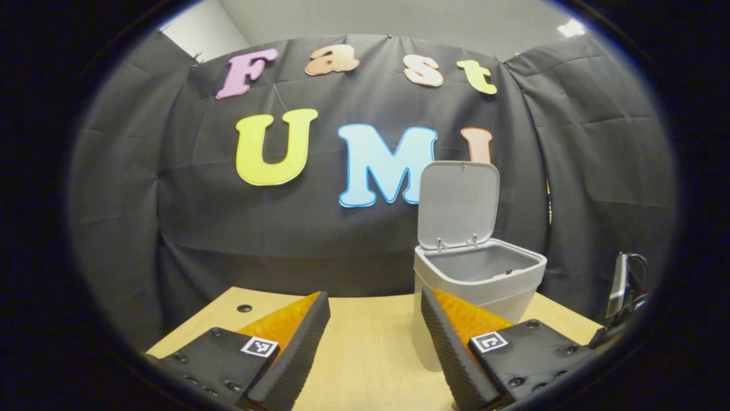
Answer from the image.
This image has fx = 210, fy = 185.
What's the depth to the spot at pixel column 393, row 115 in centimeters?
79.6

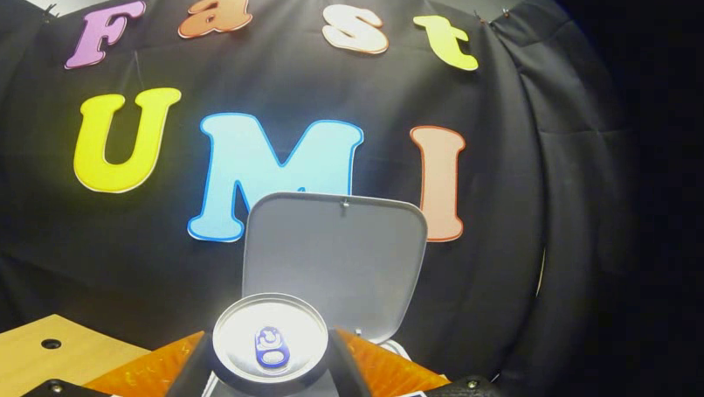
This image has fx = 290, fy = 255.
What's the depth to the spot at pixel column 401, row 222 in centimeters?
30.3

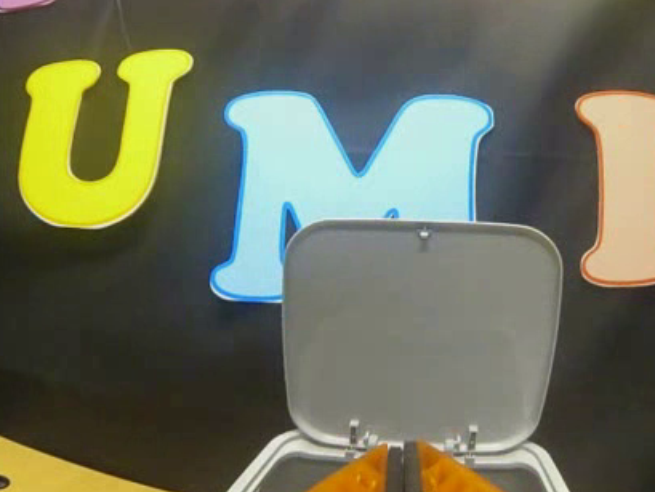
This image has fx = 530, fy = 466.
What's the depth to the spot at pixel column 77, row 452 in centimeters?
70.9

